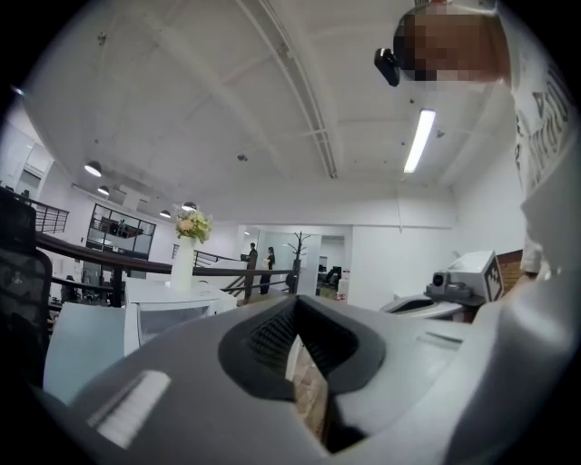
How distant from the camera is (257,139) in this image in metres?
2.33

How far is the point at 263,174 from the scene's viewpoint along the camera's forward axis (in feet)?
11.74

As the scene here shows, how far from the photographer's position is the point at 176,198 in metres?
4.49

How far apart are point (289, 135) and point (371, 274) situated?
3255 mm

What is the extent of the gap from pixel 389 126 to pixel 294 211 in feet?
8.49

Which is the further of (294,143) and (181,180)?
(181,180)

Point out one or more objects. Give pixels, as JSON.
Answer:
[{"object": "microwave", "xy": [163, 312]}]

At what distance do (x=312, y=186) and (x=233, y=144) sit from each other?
2080mm

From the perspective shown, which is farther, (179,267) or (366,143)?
(366,143)

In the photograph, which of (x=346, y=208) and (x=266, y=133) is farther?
(x=346, y=208)

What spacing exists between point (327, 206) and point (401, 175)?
1.91 m

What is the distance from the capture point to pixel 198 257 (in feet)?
14.96

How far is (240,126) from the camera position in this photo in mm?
2120

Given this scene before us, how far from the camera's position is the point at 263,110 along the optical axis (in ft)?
6.05

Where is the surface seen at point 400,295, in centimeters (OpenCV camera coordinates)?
(219.5, 132.8, 221.3)

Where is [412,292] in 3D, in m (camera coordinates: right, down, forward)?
(2.448, 1.278, 2.130)

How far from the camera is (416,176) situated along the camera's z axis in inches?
91.56

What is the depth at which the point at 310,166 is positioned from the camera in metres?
3.15
